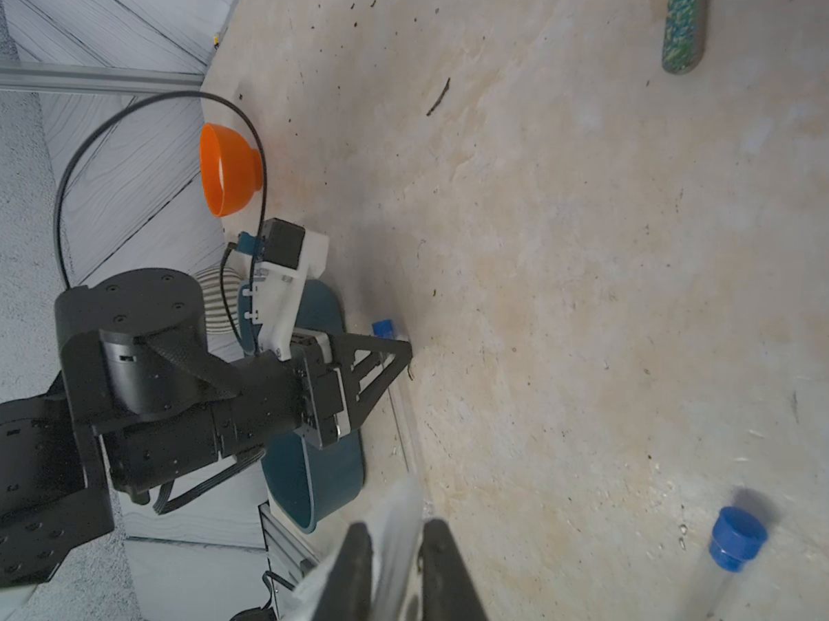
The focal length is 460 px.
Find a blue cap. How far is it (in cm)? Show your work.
Pixel: (739, 535)
Edge pixels: (722, 567), (749, 513)
Apparent size = √((749 - 722)² + (567 - 513)²) = 60 px
True size ≈ 2.4 cm
Depth = focal length · true size / apparent size = 460 · 2.4 / 60 = 18.4 cm
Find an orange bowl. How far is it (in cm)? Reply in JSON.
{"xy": [230, 162], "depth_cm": 54.2}
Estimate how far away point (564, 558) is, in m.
0.275
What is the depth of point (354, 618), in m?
0.068
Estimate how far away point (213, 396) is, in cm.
27.3
